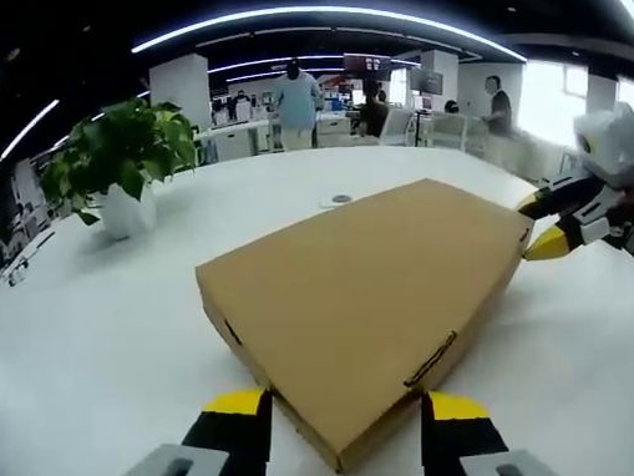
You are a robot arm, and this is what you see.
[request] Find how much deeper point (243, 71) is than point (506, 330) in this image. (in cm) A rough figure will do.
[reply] Roughly 504 centimeters farther from the camera.
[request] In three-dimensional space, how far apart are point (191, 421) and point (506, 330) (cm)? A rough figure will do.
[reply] Roughly 31 centimeters in a straight line.
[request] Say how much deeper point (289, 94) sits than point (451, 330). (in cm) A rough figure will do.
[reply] Depth difference is 226 centimeters.
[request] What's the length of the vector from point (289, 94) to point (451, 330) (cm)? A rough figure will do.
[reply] Best guess: 274 centimeters.
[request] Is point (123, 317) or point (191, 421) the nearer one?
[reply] Point (191, 421) is the nearer one.
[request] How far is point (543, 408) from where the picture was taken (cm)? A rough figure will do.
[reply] 12 centimeters.
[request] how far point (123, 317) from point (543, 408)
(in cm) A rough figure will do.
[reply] It's about 47 centimeters.
